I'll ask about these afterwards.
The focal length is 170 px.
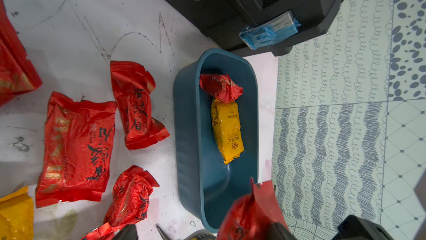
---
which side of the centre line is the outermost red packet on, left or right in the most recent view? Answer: Left.
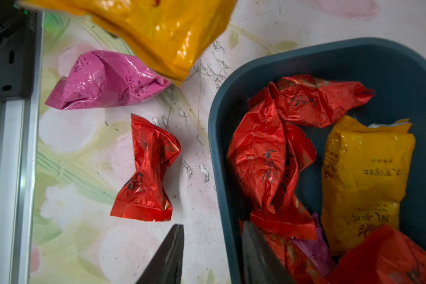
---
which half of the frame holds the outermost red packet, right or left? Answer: Right.
